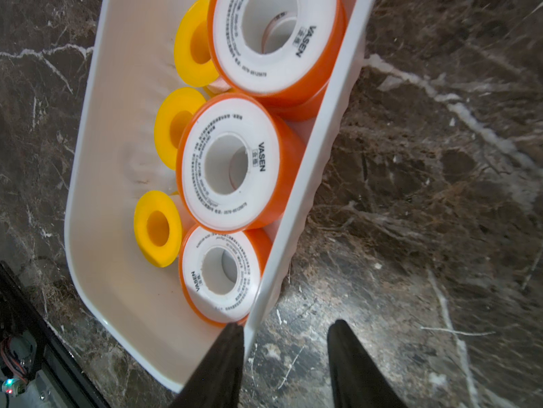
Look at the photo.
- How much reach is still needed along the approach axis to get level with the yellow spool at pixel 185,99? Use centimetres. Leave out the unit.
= 11.9
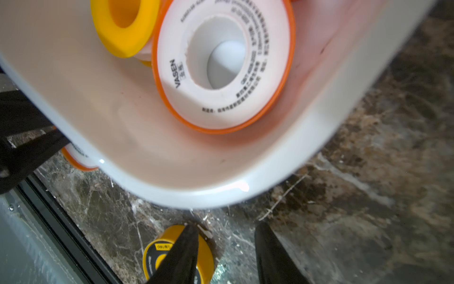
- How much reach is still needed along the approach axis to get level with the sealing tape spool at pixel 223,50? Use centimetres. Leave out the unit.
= 4.6
